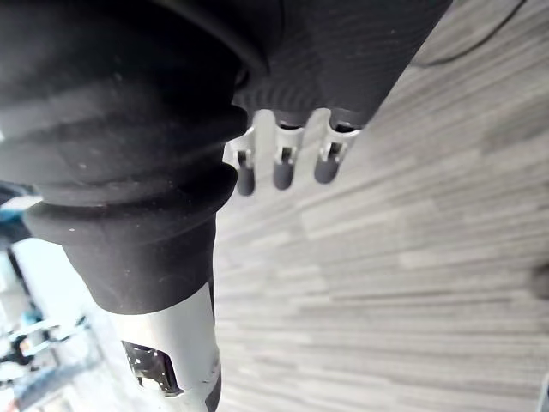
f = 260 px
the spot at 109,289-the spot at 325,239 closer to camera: the spot at 109,289
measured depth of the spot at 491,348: 0.535m
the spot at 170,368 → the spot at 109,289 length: 0.034m
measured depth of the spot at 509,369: 0.524m
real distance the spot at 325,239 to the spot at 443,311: 0.302m
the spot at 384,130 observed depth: 0.537m
